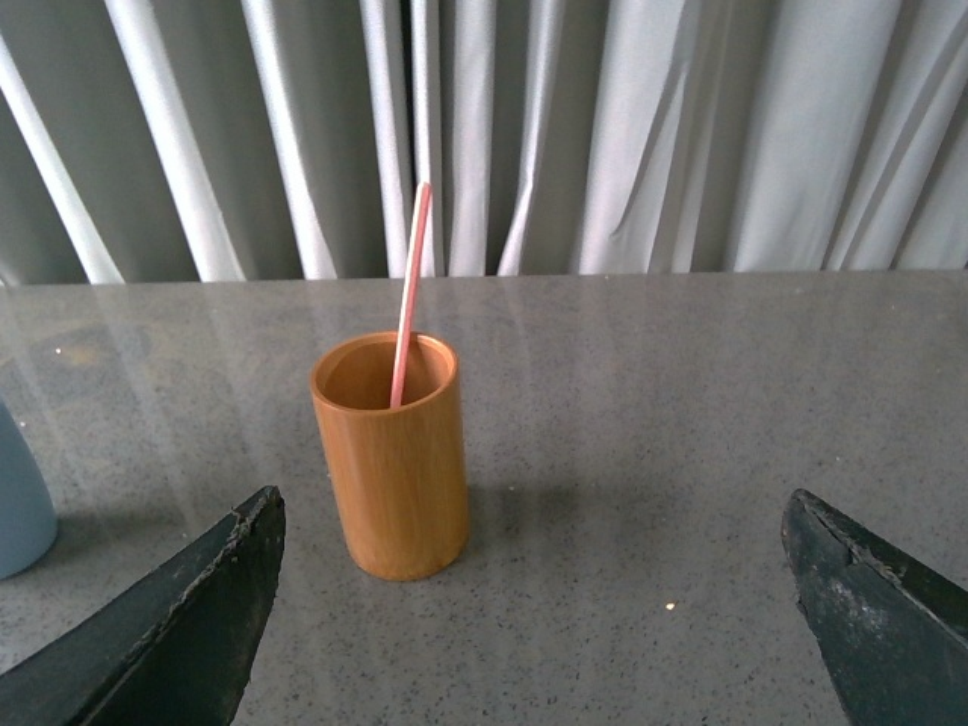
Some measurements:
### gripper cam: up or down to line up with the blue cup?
down

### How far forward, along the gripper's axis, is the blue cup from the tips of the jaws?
196 millimetres

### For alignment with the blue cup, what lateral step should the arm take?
left 291 millimetres

